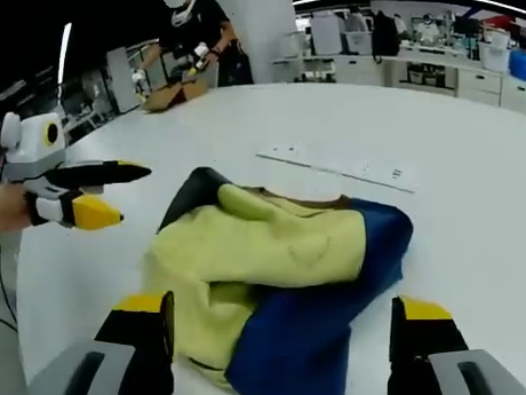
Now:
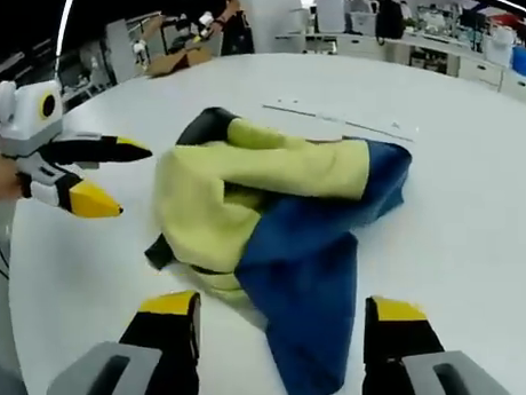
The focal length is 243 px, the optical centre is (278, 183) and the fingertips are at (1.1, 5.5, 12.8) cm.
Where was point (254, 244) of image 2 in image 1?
[244, 346]
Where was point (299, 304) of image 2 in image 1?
out of view
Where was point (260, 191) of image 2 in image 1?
[249, 284]
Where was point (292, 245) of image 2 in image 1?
[283, 344]
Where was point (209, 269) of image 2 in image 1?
[201, 362]
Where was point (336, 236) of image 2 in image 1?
[329, 329]
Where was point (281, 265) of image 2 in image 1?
[271, 366]
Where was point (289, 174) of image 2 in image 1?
[280, 266]
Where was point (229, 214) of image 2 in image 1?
[220, 317]
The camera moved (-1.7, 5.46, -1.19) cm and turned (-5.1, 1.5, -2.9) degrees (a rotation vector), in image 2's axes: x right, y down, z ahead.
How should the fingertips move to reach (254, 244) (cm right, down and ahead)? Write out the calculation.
In image 1: (244, 346)
Lens distortion: too large to triangulate
Depth ≈ 15.8 cm
Right of the camera = (x - centre x) × depth / focal length = (254 - 278) × 15.8 / 243 = -1.6 cm
Down from the camera = (y - centre y) × depth / focal length = (244 - 183) × 15.8 / 243 = 4.0 cm
Offset = (right, down, depth) - fingertips = (-1.6, 4.0, 15.8) - (1.1, 5.5, 12.8) = (-2.7, -1.5, 3.0) cm
Would closing now pinch that exact spot? no
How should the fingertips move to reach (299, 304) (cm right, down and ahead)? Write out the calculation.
In image 1: out of view, so can't triangulate
Depth ≈ 13.3 cm
Right of the camera ≈ 1.3 cm
Down from the camera ≈ 7.3 cm
Offset = (right, down, depth) - fingertips = (1.3, 7.3, 13.3) - (1.1, 5.5, 12.8) = (0.2, 1.8, 0.5) cm
Would closing now pinch that exact spot? maybe
